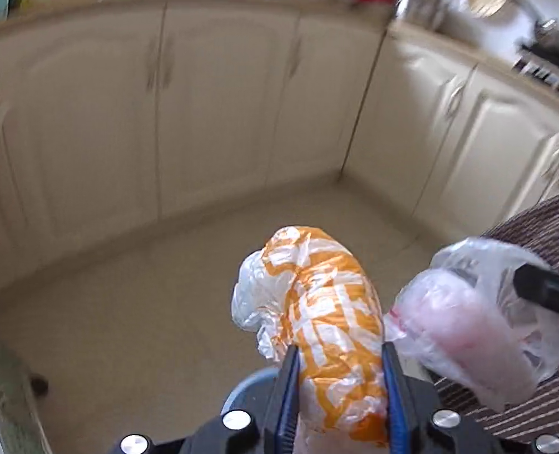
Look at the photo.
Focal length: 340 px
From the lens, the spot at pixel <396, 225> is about 140.9 cm away.
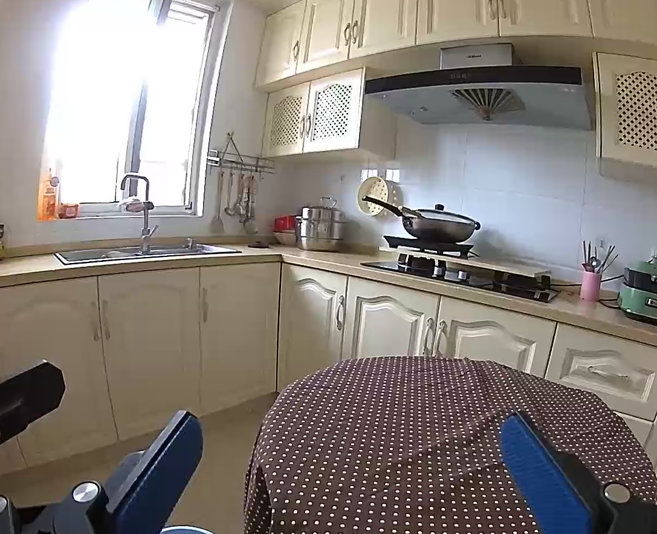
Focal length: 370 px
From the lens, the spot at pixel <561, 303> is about 106.0 cm away.
